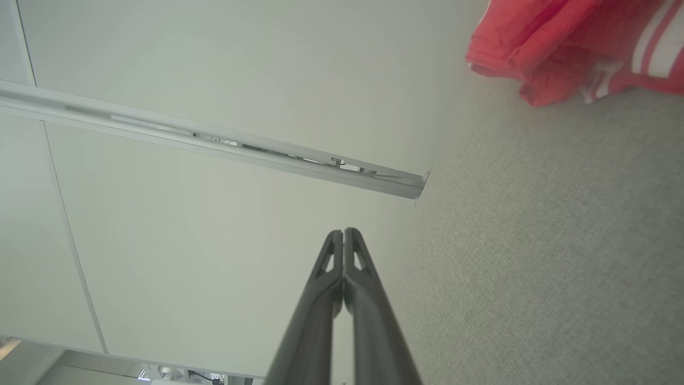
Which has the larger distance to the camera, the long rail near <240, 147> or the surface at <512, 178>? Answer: long rail near <240, 147>
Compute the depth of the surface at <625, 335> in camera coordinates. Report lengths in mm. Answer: 116
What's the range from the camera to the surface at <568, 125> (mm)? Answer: 167
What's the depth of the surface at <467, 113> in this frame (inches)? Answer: 12.1
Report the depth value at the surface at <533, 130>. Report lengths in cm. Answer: 19.6
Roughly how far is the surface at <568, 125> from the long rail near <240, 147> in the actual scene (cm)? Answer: 66.3
